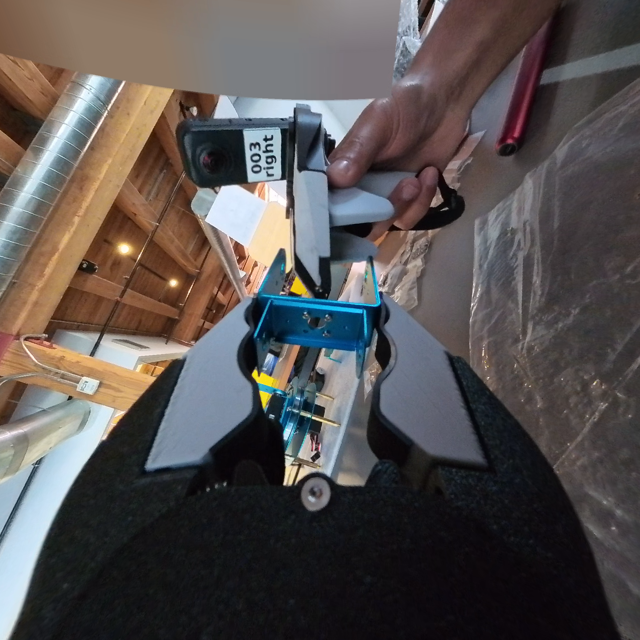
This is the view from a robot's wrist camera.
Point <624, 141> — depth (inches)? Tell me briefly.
Measured from the camera, point <624, 141> is 5.8in away.
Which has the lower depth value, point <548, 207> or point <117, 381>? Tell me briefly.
Depth-wise, of point <548, 207> and point <117, 381>, the nearer is point <548, 207>.
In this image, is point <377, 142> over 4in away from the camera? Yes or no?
Yes.
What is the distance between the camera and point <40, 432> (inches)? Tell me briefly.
Point <40, 432> appears at a camera distance of 99.1in.
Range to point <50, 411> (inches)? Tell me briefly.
The distance between the lens and point <50, 411> is 110.7in.
